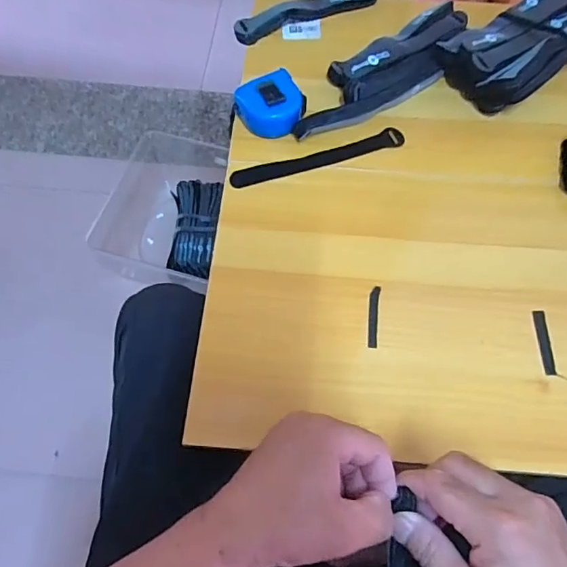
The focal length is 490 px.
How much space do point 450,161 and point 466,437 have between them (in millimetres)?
294

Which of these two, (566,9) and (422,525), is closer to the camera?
(422,525)

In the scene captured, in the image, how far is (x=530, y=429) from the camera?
1.357 ft

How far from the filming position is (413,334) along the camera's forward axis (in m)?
0.451

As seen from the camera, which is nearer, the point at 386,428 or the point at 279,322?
the point at 386,428

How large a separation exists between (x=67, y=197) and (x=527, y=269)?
984 mm

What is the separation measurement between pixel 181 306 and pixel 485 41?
447 millimetres

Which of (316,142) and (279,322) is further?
(316,142)

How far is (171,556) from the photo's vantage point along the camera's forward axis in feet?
0.881

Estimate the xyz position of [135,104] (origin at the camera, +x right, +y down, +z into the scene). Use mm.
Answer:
(-373, -453, 1236)

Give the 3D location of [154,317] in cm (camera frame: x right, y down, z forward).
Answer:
(-12.2, 3.2, 46.3)

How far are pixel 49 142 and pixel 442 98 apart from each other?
980 millimetres

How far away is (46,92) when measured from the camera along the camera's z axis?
125.3cm

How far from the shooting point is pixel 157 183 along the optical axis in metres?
1.108

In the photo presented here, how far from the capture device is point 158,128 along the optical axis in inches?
47.31

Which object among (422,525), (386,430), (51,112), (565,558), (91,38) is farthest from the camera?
(91,38)

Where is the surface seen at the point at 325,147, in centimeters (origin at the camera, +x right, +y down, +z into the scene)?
(4.6, -15.0, 53.8)

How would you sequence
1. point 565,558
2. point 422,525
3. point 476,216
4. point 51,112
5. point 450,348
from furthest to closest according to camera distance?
point 51,112, point 476,216, point 450,348, point 422,525, point 565,558

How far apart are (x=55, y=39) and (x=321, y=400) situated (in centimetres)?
148.8

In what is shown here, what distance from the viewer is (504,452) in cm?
40.8

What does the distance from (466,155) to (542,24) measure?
20.3 cm

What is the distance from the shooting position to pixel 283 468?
0.936 feet

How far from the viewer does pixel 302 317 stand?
0.455 m
